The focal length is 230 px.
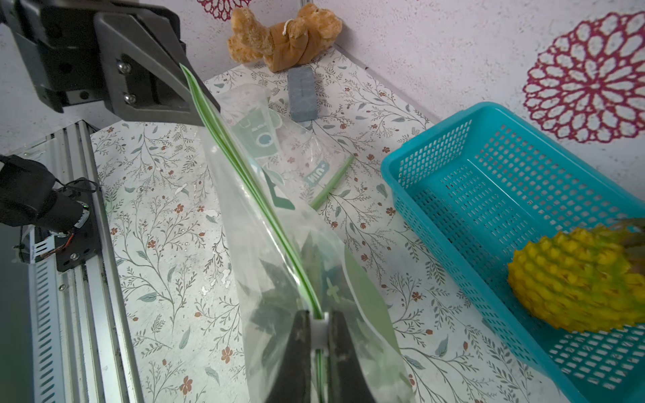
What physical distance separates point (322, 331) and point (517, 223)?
1.581 ft

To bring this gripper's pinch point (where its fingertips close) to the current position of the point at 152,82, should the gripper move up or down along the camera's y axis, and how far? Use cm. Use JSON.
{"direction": "up", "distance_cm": 12.8}

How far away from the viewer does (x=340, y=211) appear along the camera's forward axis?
0.443 meters

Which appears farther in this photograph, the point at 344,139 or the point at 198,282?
the point at 344,139

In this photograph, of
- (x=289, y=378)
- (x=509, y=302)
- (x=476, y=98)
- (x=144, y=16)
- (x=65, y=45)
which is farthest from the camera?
(x=476, y=98)

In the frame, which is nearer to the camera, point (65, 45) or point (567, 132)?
point (65, 45)

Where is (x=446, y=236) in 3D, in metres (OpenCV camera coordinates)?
(0.228, 0.065, 0.404)

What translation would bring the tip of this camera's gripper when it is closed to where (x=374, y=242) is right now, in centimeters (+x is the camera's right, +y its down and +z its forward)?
(9.9, 2.6, 31.5)

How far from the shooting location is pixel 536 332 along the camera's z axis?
32.5 cm

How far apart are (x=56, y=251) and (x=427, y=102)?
853mm

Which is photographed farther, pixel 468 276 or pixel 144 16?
pixel 468 276

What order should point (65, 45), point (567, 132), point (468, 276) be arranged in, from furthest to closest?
point (567, 132), point (468, 276), point (65, 45)

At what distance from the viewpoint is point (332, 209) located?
446 mm

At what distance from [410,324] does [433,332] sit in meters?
0.033

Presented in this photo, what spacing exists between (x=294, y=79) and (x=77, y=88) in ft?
1.667

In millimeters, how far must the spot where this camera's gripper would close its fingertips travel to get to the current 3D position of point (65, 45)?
204

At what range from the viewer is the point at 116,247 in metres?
0.435

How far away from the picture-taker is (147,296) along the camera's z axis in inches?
15.33

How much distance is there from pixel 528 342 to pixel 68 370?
625 millimetres

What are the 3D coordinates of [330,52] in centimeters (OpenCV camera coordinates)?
(3.1, -41.8, 69.7)

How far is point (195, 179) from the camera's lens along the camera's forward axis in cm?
50.0

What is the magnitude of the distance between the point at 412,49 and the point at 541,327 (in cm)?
56.0

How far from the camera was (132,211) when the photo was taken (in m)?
0.472

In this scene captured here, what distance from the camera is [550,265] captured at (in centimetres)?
27.9

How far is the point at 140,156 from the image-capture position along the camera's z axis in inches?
21.34

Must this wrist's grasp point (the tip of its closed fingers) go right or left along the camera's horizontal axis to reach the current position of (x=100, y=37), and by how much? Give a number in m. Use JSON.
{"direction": "left", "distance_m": 0.133}

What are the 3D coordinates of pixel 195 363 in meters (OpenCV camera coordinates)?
(-0.189, 0.233, 0.340)
